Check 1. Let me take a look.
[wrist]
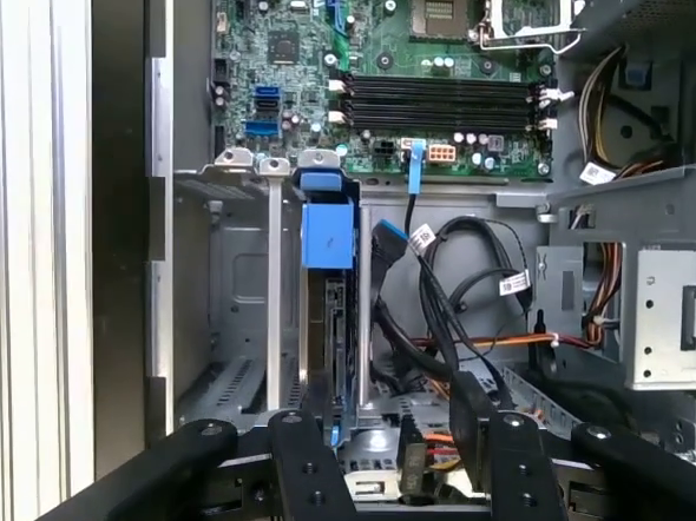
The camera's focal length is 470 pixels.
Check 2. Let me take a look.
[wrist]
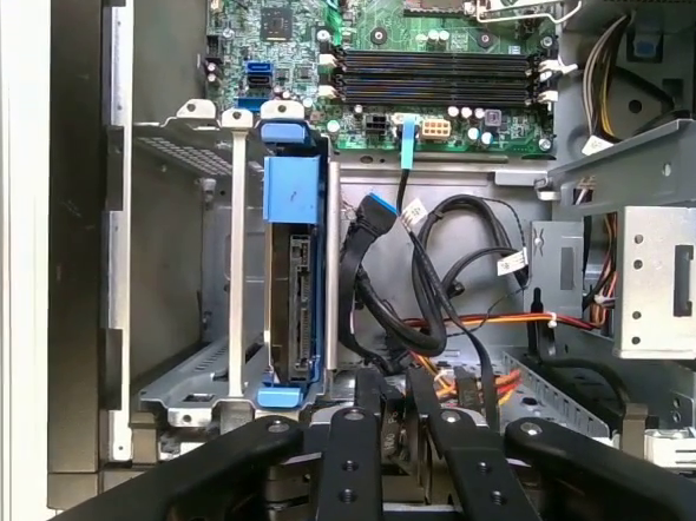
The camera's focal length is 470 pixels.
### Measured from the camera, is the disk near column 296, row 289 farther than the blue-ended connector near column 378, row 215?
no

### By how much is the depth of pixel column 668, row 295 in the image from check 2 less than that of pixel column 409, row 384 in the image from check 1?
14.1 cm

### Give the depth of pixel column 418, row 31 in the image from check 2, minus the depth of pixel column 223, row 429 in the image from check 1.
21.6 cm

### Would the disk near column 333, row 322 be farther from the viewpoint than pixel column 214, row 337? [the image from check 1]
no

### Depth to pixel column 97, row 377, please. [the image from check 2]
17.5 cm

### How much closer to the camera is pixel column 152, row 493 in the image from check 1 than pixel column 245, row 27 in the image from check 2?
24.0 cm

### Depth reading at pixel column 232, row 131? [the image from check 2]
18.9 cm

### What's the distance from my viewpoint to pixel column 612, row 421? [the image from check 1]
23.6 cm

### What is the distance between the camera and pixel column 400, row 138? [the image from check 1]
32.9 cm

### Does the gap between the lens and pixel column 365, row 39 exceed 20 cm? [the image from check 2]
yes

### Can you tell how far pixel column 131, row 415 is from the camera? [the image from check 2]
18.1 cm

